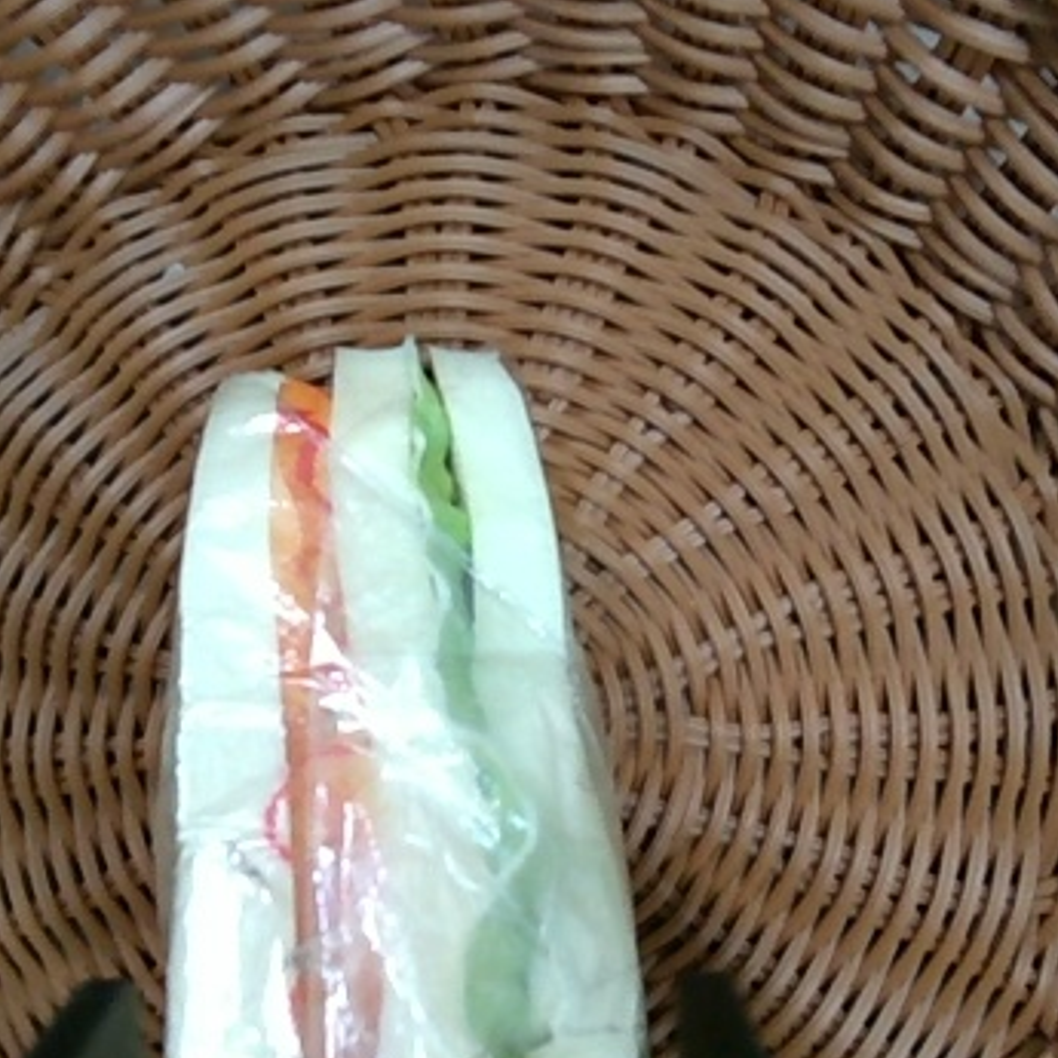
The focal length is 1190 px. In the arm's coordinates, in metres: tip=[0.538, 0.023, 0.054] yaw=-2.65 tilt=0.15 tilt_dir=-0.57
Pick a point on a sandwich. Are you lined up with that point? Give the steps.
Sandwich: pixel (400, 838)
Going straight down, the gripper lands at: (396, 959)
Error right in the picture ≈ 0.006 m
Error up in the picture ≈ 0.026 m
Picture right, in the arm's axes = (cos(yaw), sin(yaw)) = (cos(-2.65), sin(-2.65)) = (-0.882, -0.472)
Picture up, in the arm's axes = (-sin(yaw), cos(yaw)) = (0.472, -0.882)
Move = error right × picture right + error up × picture up = 0.006 × (-0.882, -0.472) + 0.026 × (0.472, -0.882) = (0.007, -0.026) m
Target = tip + move = (0.538, 0.023) + (0.007, -0.026) = (0.545, -0.003) m
Distance to move = √(0.007² + (-0.026)²) = 0.027 m
Lined up (within 0.02 m)? 0.027 ≥ 0.02, so no
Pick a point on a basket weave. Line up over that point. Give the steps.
Basket weave: pixel (967, 593)
Going straight down, the gripper lands at: (396, 959)
Error right in the picture ≈ 0.090 m
Error up in the picture ≈ 0.047 m
Picture right, in the arm's axes = (cos(yaw), sin(yaw)) = (cos(-2.65), sin(-2.65)) = (-0.882, -0.472)
Picture up, in the arm's axes = (-sin(yaw), cos(yaw)) = (0.472, -0.882)
Move = error right × picture right + error up × picture up = 0.090 × (-0.882, -0.472) + 0.047 × (0.472, -0.882) = (-0.057, -0.084) m
Target = tip + move = (0.538, 0.023) + (-0.057, -0.084) = (0.481, -0.061) m
Distance to move = √((-0.057)² + (-0.084)²) = 0.102 m
Lined up before moving (within 0.02 m)? 0.102 ≥ 0.02, so no
